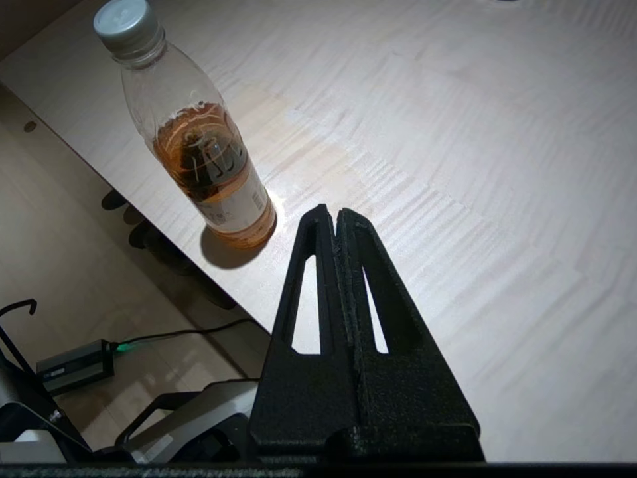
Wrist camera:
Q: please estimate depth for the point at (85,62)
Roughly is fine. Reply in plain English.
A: The camera is separated from the point at (85,62) by 0.61 m.
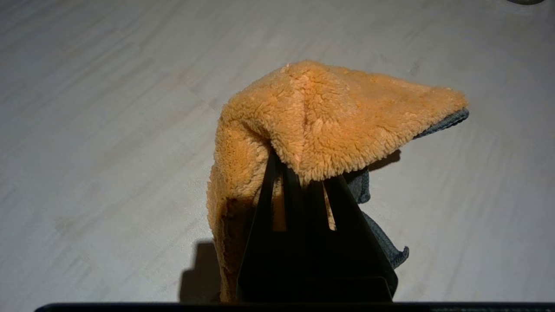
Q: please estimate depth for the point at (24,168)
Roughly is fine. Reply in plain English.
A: The camera is separated from the point at (24,168) by 0.20 m.
